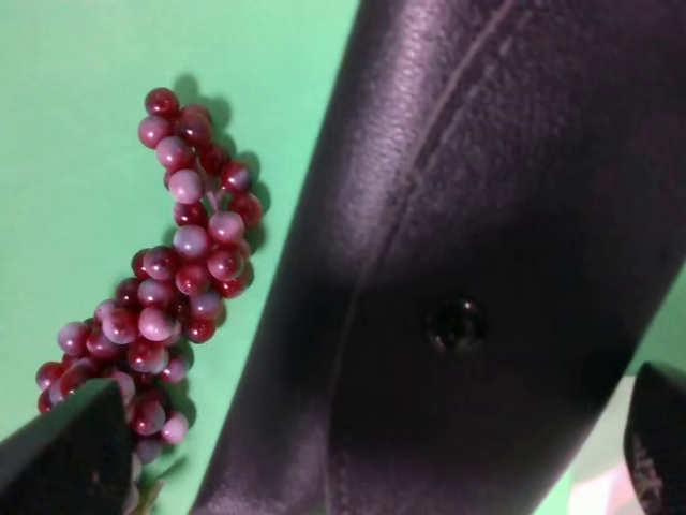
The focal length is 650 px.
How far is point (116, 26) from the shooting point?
31.8 centimetres

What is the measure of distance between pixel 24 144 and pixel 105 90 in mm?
59

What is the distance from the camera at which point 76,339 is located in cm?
30.4

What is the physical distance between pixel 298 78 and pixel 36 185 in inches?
6.07

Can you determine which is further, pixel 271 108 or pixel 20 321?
pixel 20 321

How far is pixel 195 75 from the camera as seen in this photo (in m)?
0.307

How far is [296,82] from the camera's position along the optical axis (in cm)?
29.5

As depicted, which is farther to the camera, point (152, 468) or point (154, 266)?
point (152, 468)

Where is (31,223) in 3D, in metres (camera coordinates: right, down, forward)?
(-0.164, -0.016, 0.348)

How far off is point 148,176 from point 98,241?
0.045m

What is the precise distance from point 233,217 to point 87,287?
10.0cm

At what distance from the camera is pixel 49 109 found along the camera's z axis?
0.336 metres

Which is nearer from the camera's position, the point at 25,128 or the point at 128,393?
the point at 128,393

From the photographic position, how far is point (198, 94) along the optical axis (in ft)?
1.012

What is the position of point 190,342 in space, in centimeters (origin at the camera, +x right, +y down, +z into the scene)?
(-7.7, 4.5, 33.4)

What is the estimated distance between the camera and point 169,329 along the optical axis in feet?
0.950

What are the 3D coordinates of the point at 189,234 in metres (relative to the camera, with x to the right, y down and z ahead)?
(-0.068, -0.009, 0.290)

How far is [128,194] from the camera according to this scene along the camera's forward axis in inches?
12.77

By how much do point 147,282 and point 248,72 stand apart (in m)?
0.106

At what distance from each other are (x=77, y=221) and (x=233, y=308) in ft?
0.306

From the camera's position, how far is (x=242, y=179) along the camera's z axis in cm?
29.9
